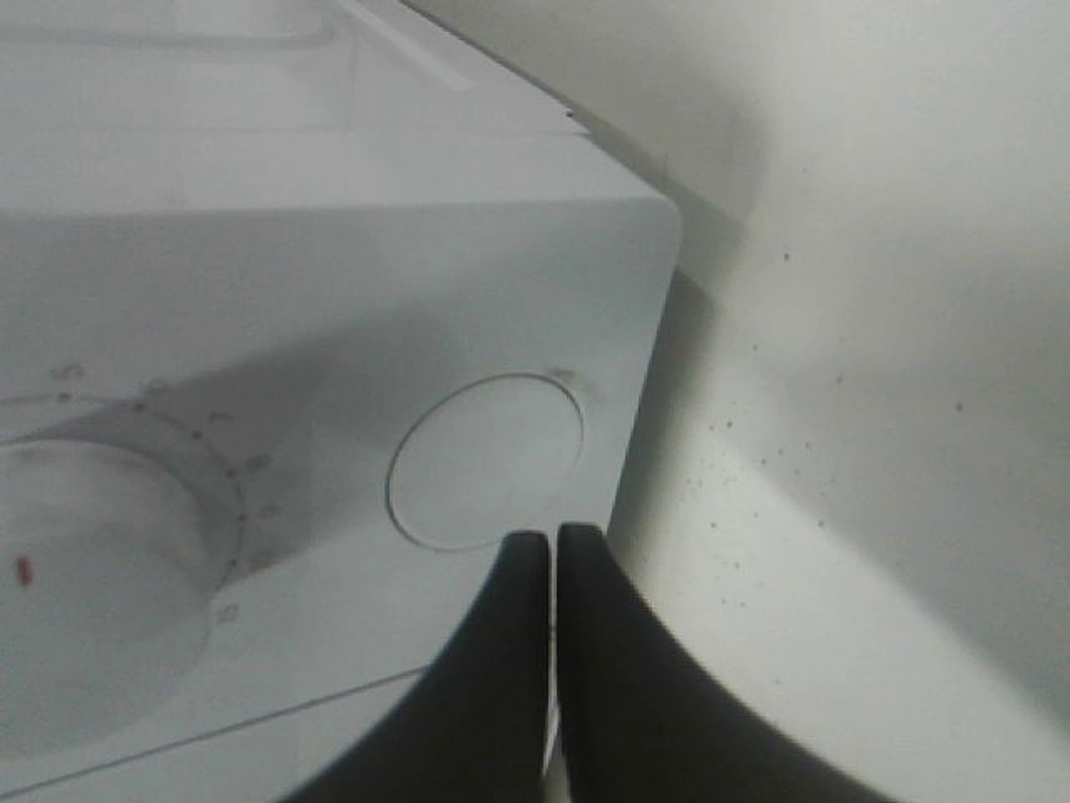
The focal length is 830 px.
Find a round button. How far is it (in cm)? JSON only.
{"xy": [487, 462], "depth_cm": 13.4}
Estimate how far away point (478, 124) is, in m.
0.144
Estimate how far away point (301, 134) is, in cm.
12.4
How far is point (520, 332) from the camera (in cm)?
12.5
